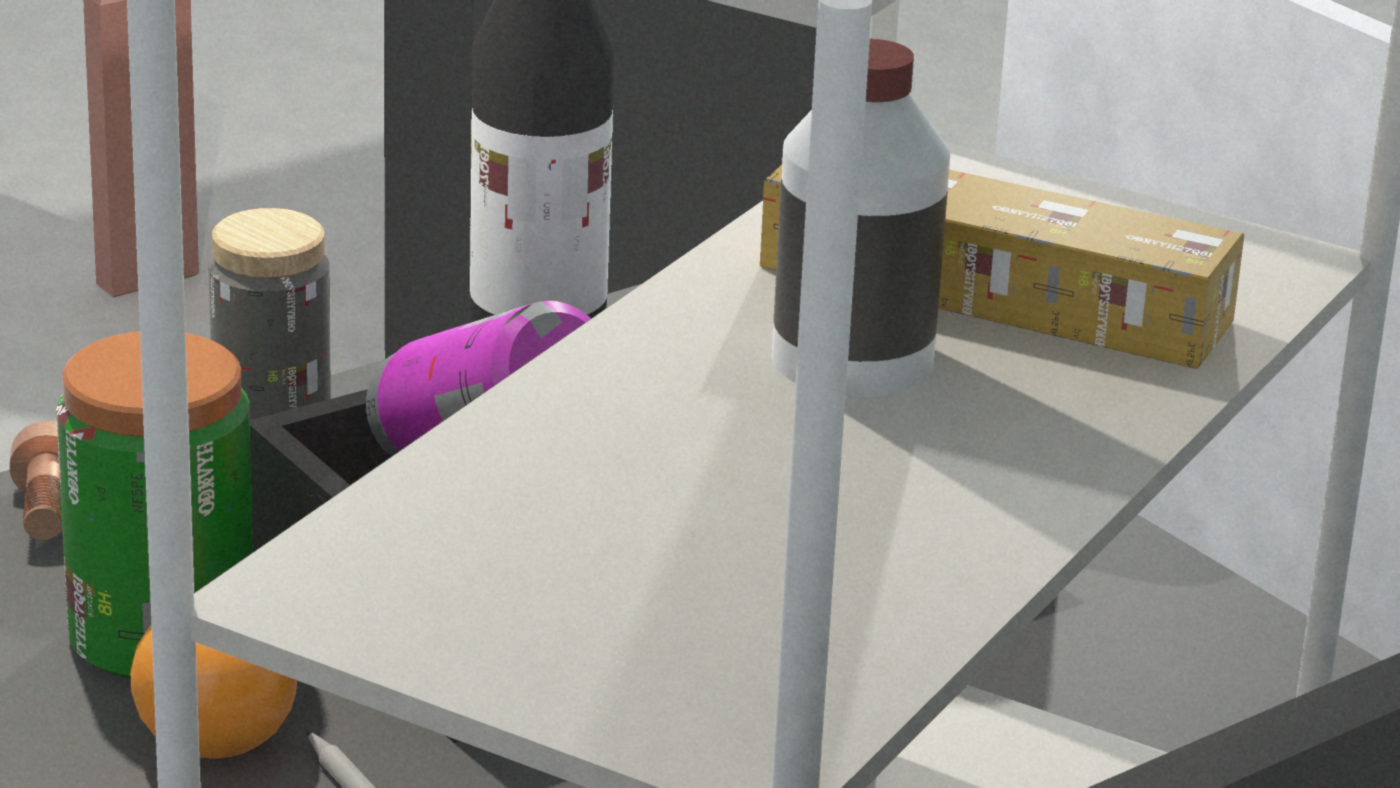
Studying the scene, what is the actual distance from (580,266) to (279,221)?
6.80 inches

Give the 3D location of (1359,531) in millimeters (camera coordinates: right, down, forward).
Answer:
(383, 80, 2006)

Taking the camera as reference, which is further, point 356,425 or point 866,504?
point 356,425

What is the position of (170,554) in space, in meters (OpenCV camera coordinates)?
(-0.173, 0.053, 1.130)

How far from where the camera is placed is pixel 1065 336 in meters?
1.35

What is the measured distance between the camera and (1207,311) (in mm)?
1324

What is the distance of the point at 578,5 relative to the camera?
1.82m

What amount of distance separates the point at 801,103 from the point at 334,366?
58.9cm

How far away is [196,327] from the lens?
12.352ft

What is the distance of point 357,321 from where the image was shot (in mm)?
3793

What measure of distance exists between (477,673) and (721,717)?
0.269ft

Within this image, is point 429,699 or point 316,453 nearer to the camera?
point 429,699

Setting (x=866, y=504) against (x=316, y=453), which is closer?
(x=866, y=504)

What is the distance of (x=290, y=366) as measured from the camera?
1797 mm

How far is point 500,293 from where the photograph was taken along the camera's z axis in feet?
6.17

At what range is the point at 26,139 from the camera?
419.2 centimetres

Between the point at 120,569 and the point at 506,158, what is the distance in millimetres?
365
